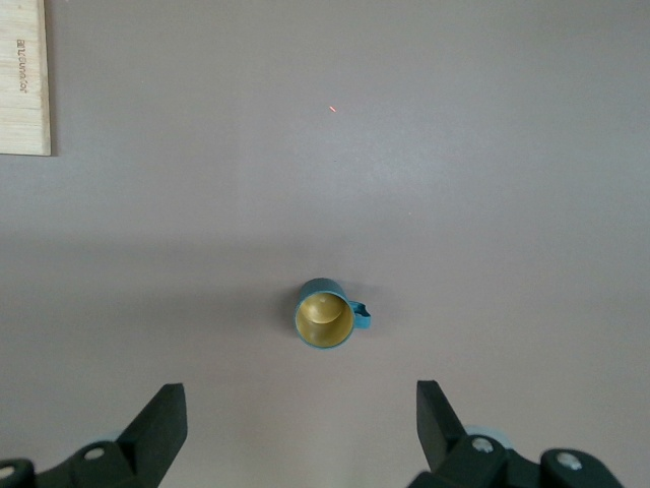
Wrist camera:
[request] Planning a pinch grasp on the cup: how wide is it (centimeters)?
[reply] 9.2 centimetres.
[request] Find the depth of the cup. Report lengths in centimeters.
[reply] 61.6 centimetres.
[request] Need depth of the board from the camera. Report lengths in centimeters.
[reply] 53.7 centimetres.
